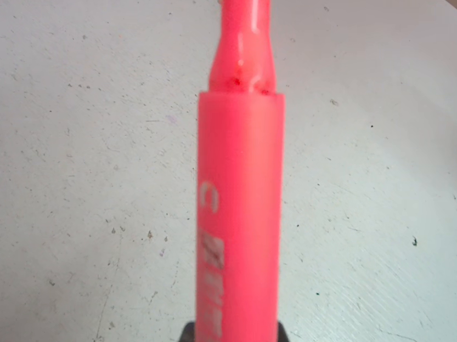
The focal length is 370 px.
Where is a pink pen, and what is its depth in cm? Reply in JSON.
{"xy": [242, 105], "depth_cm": 5.7}
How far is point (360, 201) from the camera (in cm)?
27.8
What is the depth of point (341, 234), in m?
0.258
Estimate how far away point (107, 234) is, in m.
0.204
